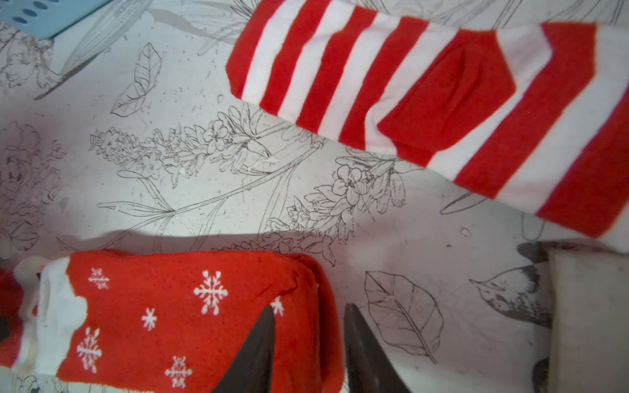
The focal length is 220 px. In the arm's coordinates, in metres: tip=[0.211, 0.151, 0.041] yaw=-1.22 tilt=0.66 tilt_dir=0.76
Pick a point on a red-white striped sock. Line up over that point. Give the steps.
Red-white striped sock: at (503, 108)
Spot straight below the gripper: (322, 302)
Error right in the image: about 0.083 m
Error up in the image: about 0.086 m
Image right, in the arm's axes = (cos(yaw), sin(yaw)) = (cos(-1.22), sin(-1.22)) = (0.344, -0.939)
Image up, in the arm's axes = (-sin(yaw), cos(yaw)) = (0.939, 0.344)
Move = error right * image right + error up * image up = 0.083 * (0.344, -0.939) + 0.086 * (0.939, 0.344) = (0.109, -0.048) m
Goal = tip + move = (0.211, 0.151) + (0.109, -0.048) = (0.320, 0.103) m
Length of the move = sqrt(0.109^2 + (-0.048)^2) = 0.119 m
Lined up before moving (within 0.02 m)? 0.119 >= 0.02, so no
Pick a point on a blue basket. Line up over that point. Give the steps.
Blue basket: at (47, 19)
Spot straight below the gripper: (322, 302)
Error right in the image: about -0.263 m
Error up in the image: about 0.215 m
Image right, in the arm's axes = (cos(yaw), sin(yaw)) = (cos(-1.22), sin(-1.22)) = (0.344, -0.939)
Image up, in the arm's axes = (-sin(yaw), cos(yaw)) = (0.939, 0.344)
Move = error right * image right + error up * image up = -0.263 * (0.344, -0.939) + 0.215 * (0.939, 0.344) = (0.111, 0.321) m
Goal = tip + move = (0.211, 0.151) + (0.111, 0.321) = (0.322, 0.472) m
Length of the move = sqrt(0.111^2 + 0.321^2) = 0.340 m
Lined up before moving (within 0.02 m)? 0.340 >= 0.02, so no
